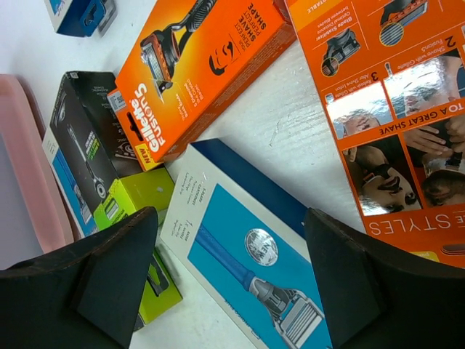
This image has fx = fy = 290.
How much further along its pointing direction must the tool tip go to reach the level of the orange pack seen at <199, 51>?
Answer: 127 mm
How far do I shift left or right to line up with the orange pack seen at <199, 51>?
Answer: 21 mm to the left
